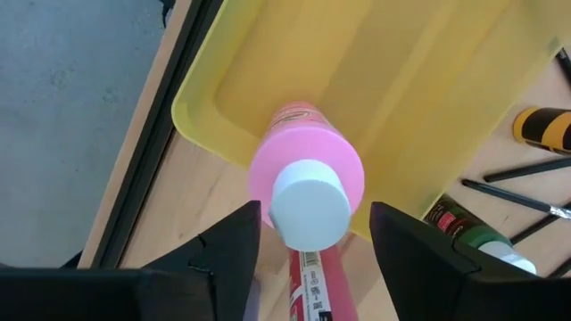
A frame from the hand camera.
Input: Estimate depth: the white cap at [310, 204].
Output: 9.3cm
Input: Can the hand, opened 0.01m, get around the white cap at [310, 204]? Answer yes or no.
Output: No
